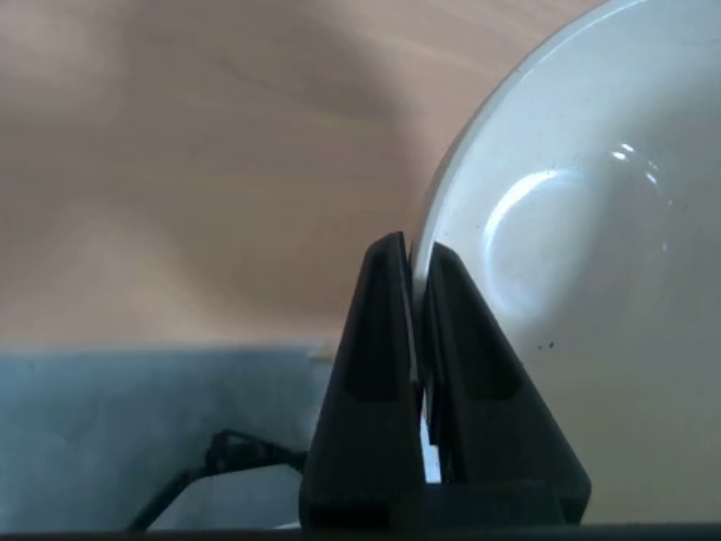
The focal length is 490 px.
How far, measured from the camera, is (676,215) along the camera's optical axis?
14.7 cm

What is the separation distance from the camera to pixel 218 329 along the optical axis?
0.173 metres

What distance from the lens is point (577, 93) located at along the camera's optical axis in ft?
0.404

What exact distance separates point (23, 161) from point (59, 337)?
0.054 meters

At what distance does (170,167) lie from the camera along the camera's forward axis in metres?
0.170

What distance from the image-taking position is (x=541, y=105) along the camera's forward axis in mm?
122

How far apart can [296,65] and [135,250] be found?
98 millimetres

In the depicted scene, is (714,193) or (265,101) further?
(265,101)

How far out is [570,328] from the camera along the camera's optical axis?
0.151 metres

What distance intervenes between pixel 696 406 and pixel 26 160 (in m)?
0.213

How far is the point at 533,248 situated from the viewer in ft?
0.486

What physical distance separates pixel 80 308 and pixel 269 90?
10.4 cm

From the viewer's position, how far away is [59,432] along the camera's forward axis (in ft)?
2.574

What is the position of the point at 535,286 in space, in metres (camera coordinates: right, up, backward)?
(0.054, -0.005, -0.150)

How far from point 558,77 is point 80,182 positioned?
0.469 feet

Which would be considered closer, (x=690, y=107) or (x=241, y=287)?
(x=690, y=107)

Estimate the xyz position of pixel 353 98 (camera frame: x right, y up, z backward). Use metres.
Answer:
(-0.003, 0.074, -0.210)

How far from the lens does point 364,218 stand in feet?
0.674

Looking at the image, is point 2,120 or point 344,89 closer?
point 2,120

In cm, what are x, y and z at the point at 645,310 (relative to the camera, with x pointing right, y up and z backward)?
(9.0, -1.3, -15.0)

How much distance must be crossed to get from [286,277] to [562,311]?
0.099 meters
